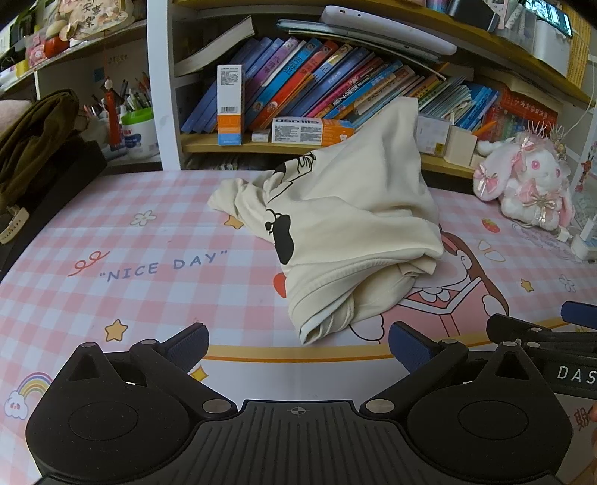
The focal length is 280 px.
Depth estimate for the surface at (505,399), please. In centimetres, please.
Its depth is about 5 centimeters.
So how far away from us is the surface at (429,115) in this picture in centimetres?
The surface at (429,115) sits about 44 centimeters away.
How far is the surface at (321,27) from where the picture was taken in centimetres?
I'd say 33 centimeters.
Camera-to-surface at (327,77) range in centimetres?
I'd say 42 centimeters.
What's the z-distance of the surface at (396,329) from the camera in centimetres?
13 centimeters.
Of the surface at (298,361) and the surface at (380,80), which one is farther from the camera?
The surface at (380,80) is more distant.
